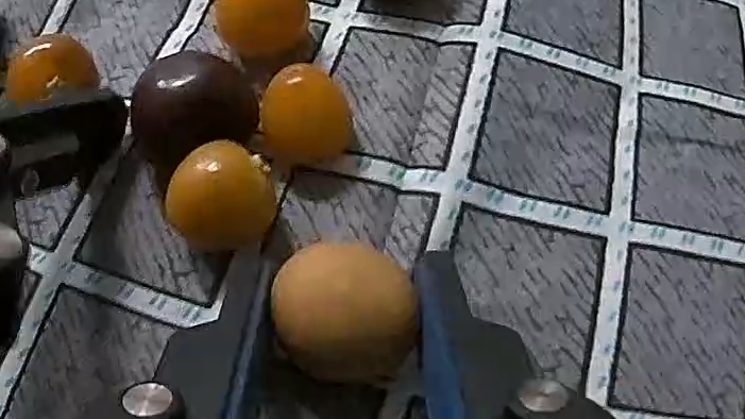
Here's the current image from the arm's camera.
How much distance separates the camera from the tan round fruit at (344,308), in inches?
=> 4.1 in
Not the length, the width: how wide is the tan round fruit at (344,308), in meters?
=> 0.025 m
